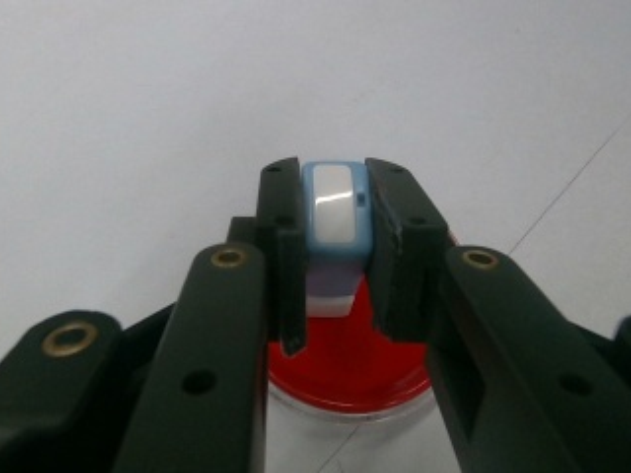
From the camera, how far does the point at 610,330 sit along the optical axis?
0.142 metres

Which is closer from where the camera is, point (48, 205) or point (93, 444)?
point (93, 444)

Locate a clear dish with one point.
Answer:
(348,365)

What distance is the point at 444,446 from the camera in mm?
130

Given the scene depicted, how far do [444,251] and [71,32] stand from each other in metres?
0.217

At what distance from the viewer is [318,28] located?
0.201 meters

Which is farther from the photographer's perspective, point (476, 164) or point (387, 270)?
point (476, 164)

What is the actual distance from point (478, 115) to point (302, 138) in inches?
2.88

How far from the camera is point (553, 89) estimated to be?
182 millimetres

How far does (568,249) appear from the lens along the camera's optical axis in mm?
154

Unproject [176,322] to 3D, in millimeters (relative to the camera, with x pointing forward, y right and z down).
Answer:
(61, -20, 12)

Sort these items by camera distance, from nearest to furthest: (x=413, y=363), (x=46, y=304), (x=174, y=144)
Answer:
(x=413, y=363), (x=46, y=304), (x=174, y=144)

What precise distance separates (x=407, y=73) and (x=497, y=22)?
0.053m

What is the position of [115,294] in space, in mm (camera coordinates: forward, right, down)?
(152, -73, 21)

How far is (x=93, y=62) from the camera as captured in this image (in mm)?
198

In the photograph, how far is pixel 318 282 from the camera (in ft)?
0.352

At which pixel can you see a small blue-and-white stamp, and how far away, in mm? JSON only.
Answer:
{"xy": [334, 209], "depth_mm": 100}

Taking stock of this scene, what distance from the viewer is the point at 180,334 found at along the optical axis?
59 millimetres

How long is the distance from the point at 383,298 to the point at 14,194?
162mm
